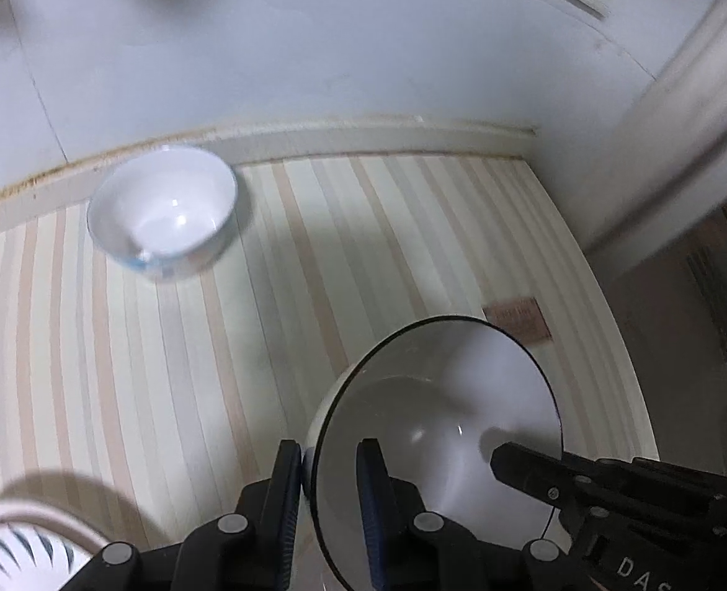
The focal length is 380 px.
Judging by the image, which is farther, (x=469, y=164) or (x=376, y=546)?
(x=469, y=164)

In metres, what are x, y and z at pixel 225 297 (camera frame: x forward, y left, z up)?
(0.286, 0.108, 0.000)

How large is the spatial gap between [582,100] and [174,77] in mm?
472

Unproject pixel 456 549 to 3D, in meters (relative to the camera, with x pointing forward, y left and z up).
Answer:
(0.061, -0.020, -0.048)

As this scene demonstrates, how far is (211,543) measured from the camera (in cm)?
5.8

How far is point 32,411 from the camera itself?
20.0 cm

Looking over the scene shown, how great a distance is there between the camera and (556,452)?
138 mm

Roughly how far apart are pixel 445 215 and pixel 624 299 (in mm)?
326

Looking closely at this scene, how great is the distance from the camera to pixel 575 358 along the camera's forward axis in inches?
14.08

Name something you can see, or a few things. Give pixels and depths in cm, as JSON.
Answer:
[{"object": "white wall", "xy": [262, 41], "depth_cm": 24.8}, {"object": "striped table mat", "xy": [138, 364], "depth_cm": 24.3}]

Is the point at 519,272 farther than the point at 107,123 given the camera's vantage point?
Yes

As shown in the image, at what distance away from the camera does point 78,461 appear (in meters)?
0.198

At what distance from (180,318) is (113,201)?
0.120 meters

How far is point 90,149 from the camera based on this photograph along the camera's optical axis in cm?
26.0

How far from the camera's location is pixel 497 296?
36.0 centimetres

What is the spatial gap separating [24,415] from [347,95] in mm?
397

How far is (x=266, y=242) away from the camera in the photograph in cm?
31.7

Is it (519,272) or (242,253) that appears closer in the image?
(242,253)
